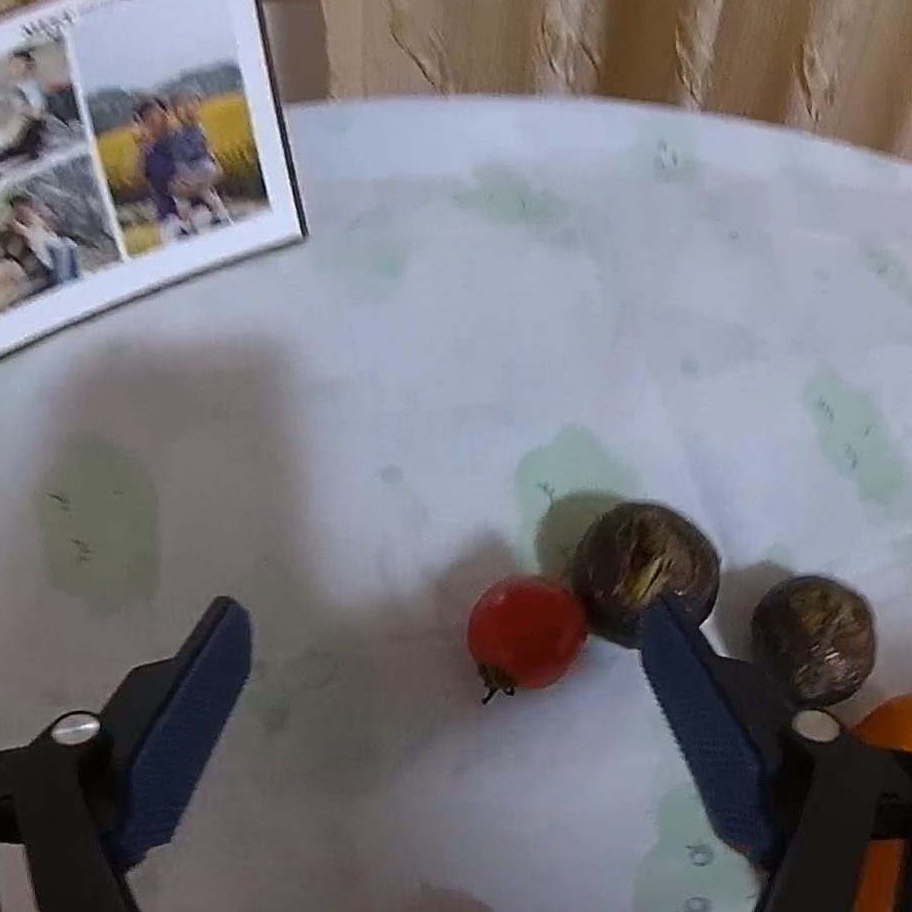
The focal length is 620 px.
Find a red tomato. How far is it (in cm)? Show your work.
Position in the image: (527, 625)
Edges: (468, 647), (584, 617)
Size in pixels = √((584 − 468)² + (647 − 617)²) = 120 px
True size ≈ 2.8 cm
Distance = focal length × true size / size in pixels = 620 × 2.8 / 120 = 14.5 cm
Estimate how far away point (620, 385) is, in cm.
21.4
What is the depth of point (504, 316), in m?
0.24
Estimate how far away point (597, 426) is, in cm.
20.2
